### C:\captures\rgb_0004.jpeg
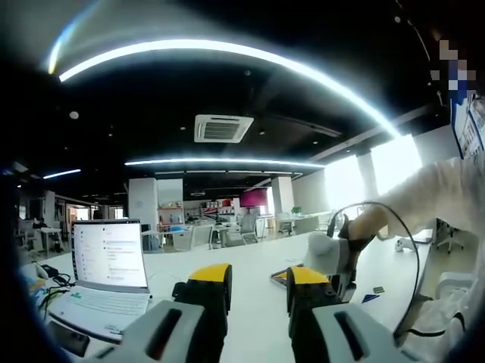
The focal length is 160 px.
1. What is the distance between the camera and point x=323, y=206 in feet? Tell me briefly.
Roughly 14.7 ft.
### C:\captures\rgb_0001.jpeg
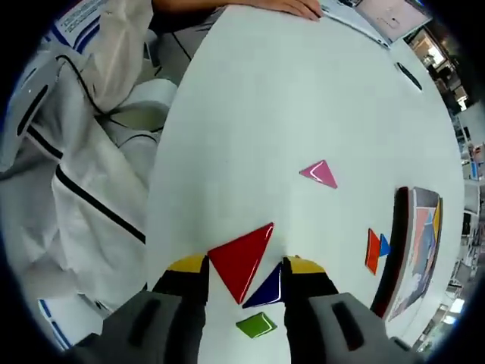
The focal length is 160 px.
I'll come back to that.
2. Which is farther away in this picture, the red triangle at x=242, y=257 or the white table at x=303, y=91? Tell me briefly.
the white table
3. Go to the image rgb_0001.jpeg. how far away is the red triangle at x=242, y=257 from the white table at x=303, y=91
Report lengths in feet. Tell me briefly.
Best guess: 0.6 ft.
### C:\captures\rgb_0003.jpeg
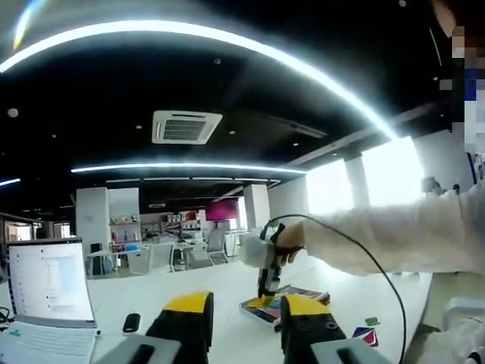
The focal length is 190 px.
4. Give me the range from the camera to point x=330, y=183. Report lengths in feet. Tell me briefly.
Point x=330, y=183 sits about 14.5 ft away.
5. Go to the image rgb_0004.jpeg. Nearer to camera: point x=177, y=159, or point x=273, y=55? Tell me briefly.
It looks like point x=273, y=55 is nearer.
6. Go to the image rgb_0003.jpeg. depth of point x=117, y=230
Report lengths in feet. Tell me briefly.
Close to 10.0 ft.
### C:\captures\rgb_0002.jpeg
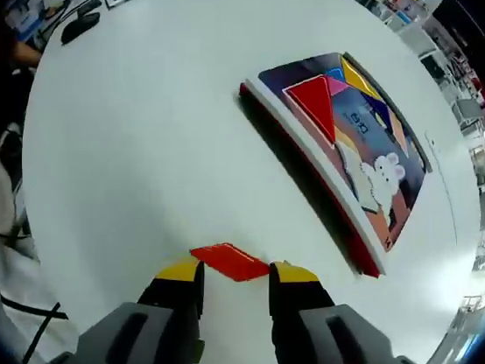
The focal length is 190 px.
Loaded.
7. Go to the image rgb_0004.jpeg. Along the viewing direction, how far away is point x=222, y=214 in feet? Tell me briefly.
About 14.3 ft.
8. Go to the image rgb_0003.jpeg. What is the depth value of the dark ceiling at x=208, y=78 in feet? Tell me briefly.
Close to 6.7 ft.
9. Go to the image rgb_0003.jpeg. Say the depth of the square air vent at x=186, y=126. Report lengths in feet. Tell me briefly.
Estimated at 8.0 ft.
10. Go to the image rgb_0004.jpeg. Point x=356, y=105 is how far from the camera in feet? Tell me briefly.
That's 7.3 ft.
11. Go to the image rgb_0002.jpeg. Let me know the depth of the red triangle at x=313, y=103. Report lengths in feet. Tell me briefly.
The camera is 0.5 ft from the red triangle at x=313, y=103.
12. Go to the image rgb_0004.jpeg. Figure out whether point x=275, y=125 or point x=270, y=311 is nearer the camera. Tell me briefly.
Looks like point x=270, y=311.
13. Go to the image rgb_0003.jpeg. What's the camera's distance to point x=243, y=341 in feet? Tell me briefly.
About 1.0 ft.
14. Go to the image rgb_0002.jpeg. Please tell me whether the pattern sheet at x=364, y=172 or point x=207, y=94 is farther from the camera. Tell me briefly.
Probably point x=207, y=94.
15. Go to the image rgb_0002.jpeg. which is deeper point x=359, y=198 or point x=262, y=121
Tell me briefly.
Point x=262, y=121 is the more distant one.
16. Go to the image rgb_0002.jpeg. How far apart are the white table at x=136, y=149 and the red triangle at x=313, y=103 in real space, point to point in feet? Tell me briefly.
Estimated: 0.5 ft.
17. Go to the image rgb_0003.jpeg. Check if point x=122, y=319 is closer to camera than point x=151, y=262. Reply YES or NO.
YES
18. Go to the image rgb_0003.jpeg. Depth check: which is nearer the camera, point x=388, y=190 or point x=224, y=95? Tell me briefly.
Should be point x=224, y=95.
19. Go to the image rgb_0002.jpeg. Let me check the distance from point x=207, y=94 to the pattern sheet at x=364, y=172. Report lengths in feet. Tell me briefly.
Best guess: 0.5 ft.
